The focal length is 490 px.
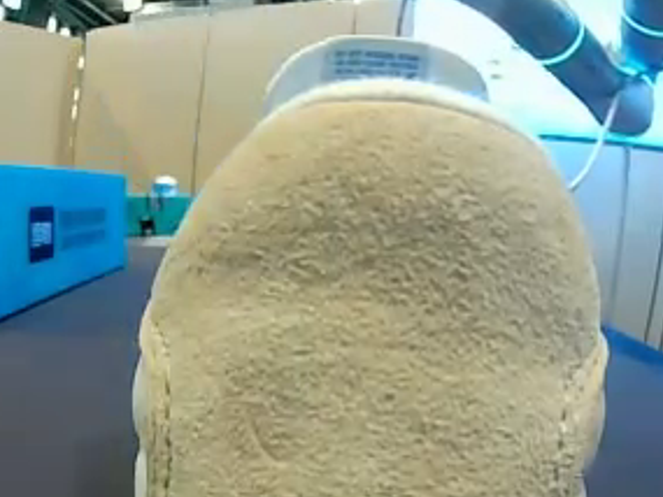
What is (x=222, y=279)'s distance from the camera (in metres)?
0.07

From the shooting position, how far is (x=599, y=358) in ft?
0.23

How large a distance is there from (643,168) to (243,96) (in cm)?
199.9

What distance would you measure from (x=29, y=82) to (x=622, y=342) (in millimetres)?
2868

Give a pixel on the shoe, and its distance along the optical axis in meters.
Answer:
(366, 409), 0.064 meters

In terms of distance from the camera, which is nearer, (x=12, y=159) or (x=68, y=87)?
(x=12, y=159)

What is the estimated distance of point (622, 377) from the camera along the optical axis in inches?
13.02

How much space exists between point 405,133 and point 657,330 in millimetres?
2628

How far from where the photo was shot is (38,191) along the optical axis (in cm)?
43.6

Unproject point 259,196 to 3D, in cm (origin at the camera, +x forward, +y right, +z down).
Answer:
(7.1, -1.0, -0.8)

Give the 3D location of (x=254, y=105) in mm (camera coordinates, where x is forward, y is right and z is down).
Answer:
(2353, -380, -714)

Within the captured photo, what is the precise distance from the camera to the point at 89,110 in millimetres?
2527

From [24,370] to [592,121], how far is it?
1.68m

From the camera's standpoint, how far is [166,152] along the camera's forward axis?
2.46 metres

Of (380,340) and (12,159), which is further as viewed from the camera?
(12,159)

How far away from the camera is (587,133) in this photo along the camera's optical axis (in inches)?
57.99

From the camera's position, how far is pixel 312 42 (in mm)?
2273

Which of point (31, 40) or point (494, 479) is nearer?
point (494, 479)
